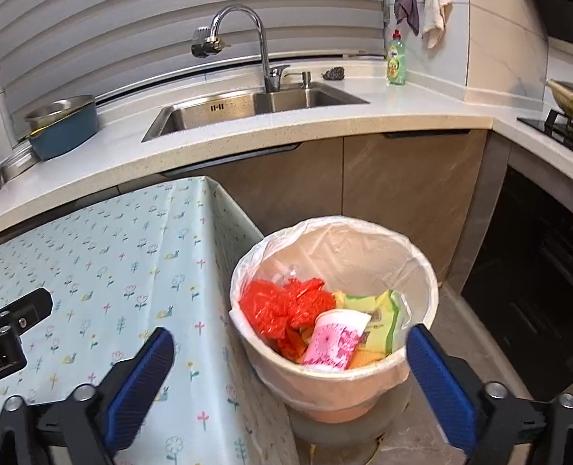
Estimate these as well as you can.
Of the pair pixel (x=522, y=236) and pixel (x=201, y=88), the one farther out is pixel (x=201, y=88).
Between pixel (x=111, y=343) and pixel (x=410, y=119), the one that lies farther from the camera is pixel (x=410, y=119).
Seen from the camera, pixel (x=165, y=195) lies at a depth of 52 cm.
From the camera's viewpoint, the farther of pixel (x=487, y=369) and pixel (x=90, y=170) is pixel (x=487, y=369).
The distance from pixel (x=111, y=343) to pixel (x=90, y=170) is 44 cm.
